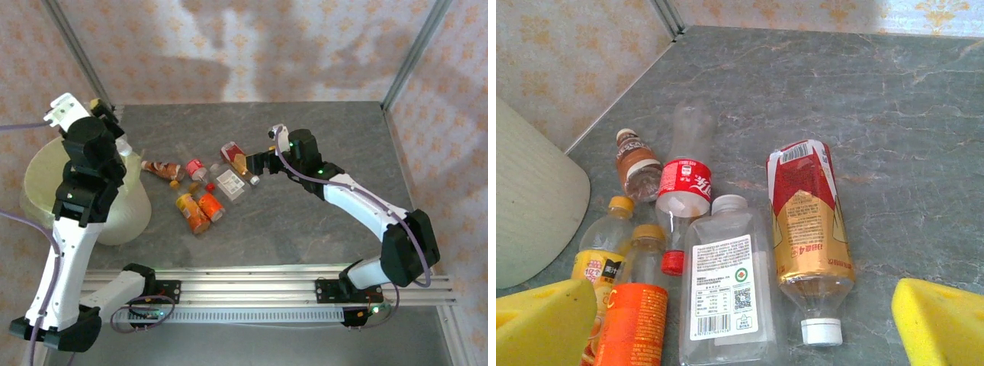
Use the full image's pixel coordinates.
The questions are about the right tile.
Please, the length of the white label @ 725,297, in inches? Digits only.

3.2

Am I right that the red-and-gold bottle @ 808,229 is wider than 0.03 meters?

yes

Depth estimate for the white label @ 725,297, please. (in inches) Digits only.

10.0

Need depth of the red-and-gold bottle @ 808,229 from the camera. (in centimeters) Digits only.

24.8

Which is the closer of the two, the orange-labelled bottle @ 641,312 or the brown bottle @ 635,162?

orange-labelled bottle

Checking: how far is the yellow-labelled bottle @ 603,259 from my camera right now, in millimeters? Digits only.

322

